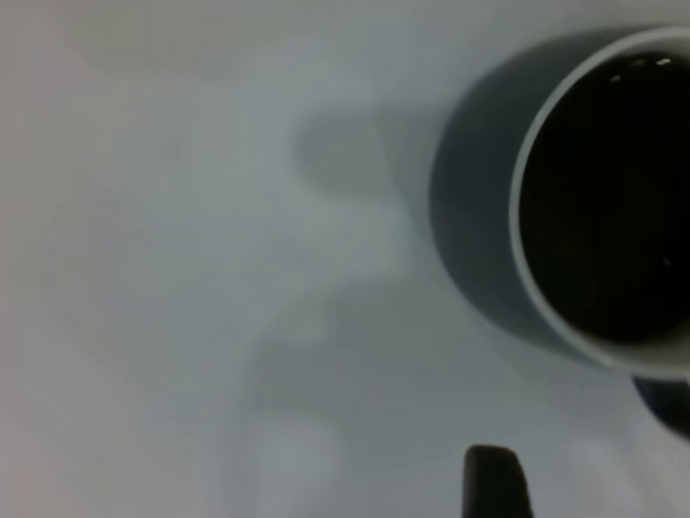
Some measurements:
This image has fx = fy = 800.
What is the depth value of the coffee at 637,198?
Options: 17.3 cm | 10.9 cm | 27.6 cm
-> 27.6 cm
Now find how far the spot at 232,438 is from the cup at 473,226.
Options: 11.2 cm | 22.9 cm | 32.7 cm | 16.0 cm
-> 11.2 cm
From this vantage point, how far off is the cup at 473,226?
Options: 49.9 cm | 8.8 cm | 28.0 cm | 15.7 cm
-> 28.0 cm
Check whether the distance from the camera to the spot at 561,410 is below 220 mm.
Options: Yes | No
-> No
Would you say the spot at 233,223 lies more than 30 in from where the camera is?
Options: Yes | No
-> No
